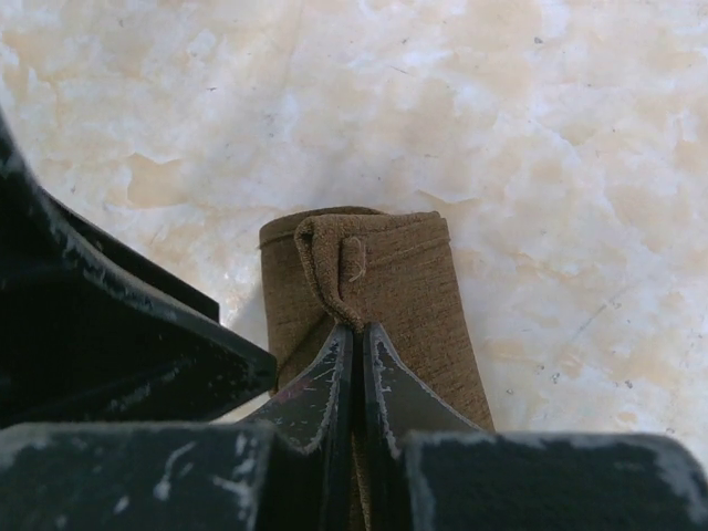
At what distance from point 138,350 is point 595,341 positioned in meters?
0.169

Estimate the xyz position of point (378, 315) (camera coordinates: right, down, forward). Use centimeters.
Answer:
(0.9, 1.7, 16.4)

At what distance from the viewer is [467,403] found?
184 millimetres

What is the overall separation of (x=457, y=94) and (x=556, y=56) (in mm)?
49

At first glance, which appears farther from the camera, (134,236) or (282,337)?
(134,236)

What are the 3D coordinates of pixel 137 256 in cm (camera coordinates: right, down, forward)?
(-6.7, -0.3, 15.2)

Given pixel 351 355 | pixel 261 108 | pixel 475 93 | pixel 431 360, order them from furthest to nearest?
pixel 261 108 > pixel 475 93 > pixel 431 360 > pixel 351 355

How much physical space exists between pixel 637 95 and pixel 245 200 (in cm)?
18.8

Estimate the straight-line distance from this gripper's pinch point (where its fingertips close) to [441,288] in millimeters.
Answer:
54

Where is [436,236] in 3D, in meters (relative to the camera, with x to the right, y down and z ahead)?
(0.034, -0.012, 0.194)

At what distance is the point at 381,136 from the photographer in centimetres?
22.8

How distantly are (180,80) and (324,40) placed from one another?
3.12 inches

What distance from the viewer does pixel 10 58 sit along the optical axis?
28.2 cm

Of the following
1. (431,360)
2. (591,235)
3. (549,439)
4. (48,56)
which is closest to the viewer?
(549,439)

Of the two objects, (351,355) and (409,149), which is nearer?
(351,355)

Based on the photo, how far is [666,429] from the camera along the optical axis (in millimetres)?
180

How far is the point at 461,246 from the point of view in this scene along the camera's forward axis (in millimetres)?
210

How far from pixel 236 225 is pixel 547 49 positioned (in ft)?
0.556

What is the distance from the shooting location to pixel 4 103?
27.6 centimetres

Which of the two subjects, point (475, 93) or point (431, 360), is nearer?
point (431, 360)

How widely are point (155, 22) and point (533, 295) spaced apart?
0.247 m

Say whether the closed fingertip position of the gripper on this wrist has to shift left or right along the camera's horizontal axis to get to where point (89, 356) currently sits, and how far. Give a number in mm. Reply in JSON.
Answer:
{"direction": "left", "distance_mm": 59}

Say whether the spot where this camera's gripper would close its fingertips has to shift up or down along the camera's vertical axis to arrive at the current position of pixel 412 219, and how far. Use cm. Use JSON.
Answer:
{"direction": "up", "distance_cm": 3.9}

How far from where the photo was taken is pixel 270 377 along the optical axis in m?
0.155

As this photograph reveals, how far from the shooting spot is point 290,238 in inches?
8.06

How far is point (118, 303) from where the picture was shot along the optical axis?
0.103 meters

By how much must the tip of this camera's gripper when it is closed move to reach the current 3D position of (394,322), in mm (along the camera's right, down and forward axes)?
(12, -1, 21)
